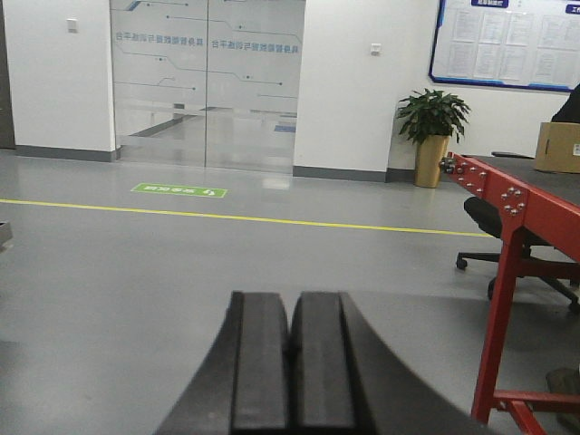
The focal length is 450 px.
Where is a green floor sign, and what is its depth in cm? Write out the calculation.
Location: (178, 190)
Edges: (134, 187), (226, 193)
Size in pixels = √((226 − 134)² + (193 − 187)²) = 92 px
Real size ≈ 77.7 cm
Depth = focal length × real size ÷ size in pixels = 450 × 77.7 ÷ 92 = 380.1 cm
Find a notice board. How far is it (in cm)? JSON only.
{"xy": [507, 41], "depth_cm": 447.1}
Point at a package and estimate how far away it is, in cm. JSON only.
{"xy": [559, 148], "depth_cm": 142.6}
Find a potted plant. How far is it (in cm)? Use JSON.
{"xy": [432, 122], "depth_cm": 435.3}
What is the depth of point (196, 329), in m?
1.823
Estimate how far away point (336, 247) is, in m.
2.789
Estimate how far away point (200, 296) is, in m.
2.076
